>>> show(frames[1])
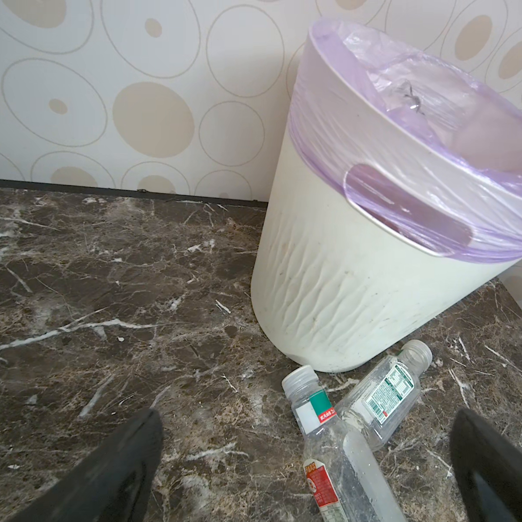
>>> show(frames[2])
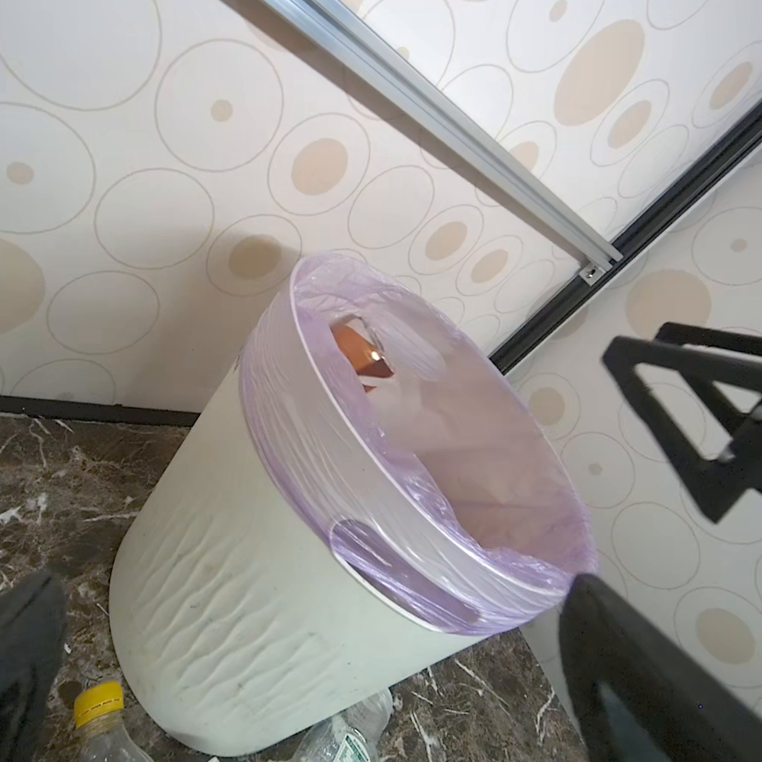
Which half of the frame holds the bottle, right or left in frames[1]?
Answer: right
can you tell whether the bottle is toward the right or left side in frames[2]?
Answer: left
